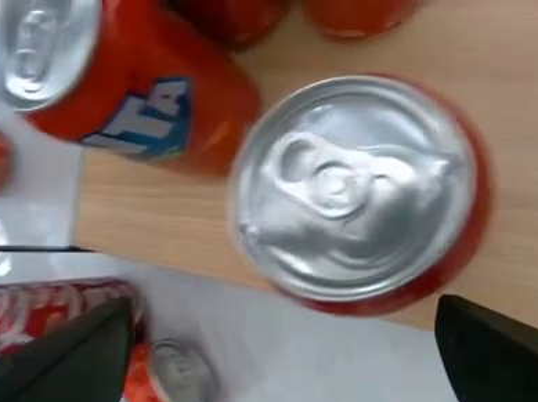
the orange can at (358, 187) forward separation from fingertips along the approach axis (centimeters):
0.8
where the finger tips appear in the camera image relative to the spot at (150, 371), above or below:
above
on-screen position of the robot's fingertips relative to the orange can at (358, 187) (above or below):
below
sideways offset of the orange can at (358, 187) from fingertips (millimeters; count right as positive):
+16
